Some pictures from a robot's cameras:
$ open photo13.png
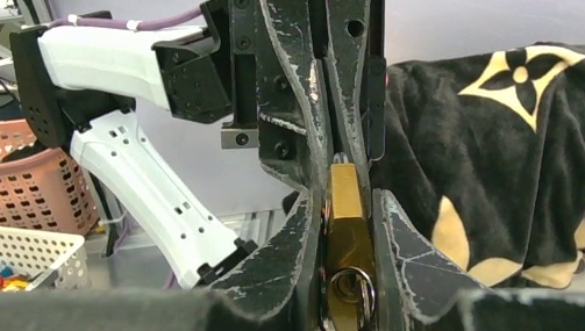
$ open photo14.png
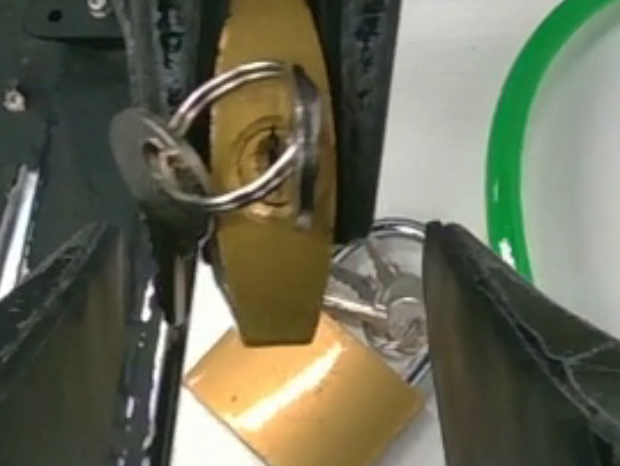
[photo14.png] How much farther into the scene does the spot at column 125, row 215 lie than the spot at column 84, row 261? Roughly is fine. 26cm
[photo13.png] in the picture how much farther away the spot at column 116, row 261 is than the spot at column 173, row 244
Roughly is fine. 31cm
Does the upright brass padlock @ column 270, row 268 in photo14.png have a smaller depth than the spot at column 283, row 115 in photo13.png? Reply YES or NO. YES
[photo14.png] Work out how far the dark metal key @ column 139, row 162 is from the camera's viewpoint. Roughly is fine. 10cm
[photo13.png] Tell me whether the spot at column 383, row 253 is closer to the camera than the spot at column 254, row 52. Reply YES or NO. YES
